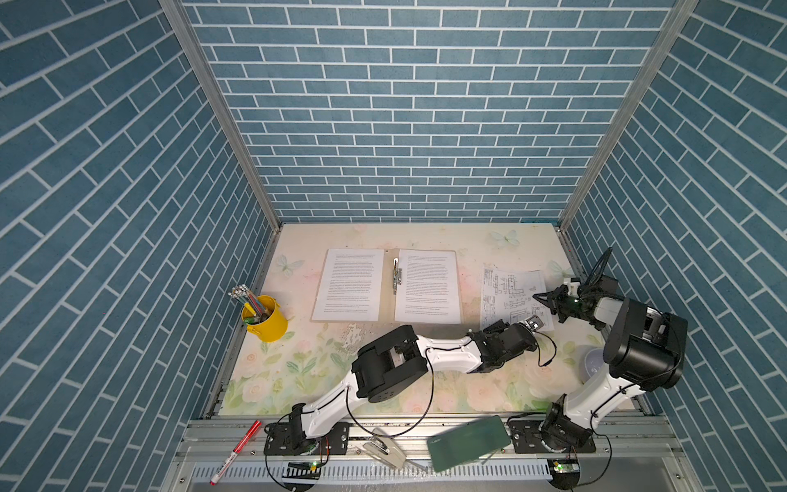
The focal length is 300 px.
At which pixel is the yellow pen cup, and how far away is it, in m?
(263, 317), 0.828 m
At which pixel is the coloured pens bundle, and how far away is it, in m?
(254, 311), 0.857 m
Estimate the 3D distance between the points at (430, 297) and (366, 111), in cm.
62.6
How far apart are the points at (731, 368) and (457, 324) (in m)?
0.612
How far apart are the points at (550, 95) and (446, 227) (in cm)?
57.1
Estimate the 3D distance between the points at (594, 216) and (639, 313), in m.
0.667
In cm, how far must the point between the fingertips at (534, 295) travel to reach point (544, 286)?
5.3
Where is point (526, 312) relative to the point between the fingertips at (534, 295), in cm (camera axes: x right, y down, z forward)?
-4.3, 4.4, -4.5
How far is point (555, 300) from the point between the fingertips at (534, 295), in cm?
10.6
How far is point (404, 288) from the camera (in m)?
1.038
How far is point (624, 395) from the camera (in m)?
0.534
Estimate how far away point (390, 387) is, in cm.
51.5
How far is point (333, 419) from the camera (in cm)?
62.3
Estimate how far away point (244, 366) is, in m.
0.874
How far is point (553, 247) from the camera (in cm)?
119.2
